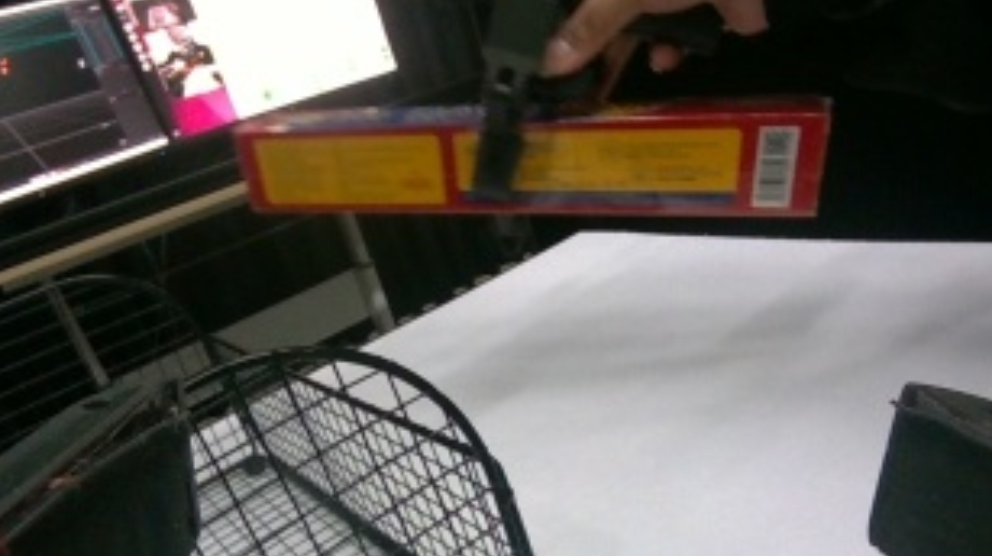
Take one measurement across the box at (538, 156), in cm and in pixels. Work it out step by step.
Real size ≈ 33.2 cm
Endpoints: (240, 156), (822, 156)
Apparent size = 822 - 240 = 582 px
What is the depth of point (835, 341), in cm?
42.7
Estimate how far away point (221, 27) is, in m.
1.665
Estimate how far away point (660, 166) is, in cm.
37.0
